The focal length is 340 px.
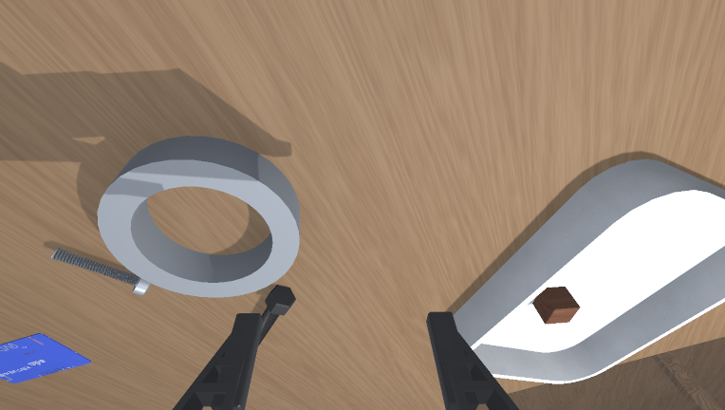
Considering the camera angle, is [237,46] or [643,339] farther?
[643,339]

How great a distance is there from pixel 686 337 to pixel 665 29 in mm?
399

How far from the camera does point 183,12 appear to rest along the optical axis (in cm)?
13.8

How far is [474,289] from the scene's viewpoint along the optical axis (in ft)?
0.961

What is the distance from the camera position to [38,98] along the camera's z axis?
0.494ft

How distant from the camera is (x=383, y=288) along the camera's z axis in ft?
0.905

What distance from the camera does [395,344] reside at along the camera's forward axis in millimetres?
335

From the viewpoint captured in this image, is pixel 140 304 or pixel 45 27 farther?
pixel 140 304

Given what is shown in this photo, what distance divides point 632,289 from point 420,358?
0.679 ft

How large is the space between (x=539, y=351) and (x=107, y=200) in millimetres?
418

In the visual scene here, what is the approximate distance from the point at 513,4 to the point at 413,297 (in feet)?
0.714

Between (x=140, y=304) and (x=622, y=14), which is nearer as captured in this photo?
(x=622, y=14)

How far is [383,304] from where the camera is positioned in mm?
290

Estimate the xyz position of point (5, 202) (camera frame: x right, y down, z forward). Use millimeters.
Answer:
(-204, -1, 182)

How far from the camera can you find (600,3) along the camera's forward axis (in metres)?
0.160

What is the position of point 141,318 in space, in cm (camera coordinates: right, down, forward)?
(-17.8, 9.2, 26.2)

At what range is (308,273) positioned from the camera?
0.253 metres
